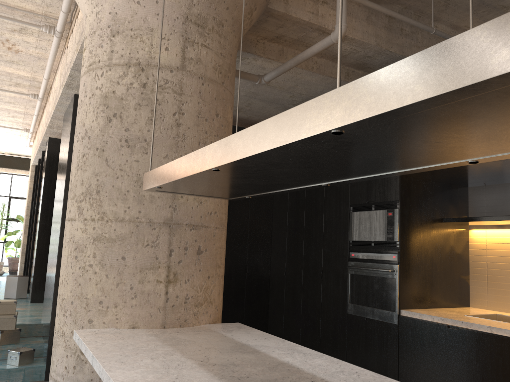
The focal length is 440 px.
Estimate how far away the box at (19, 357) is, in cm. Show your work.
Edges: (7, 356), (34, 356)
Real size ≈ 26.8 cm
Size in the image = 34 - 7 = 27 px
Distance = focal length × real size / size in the image = 440 × 26.8 / 27 = 436.7 cm
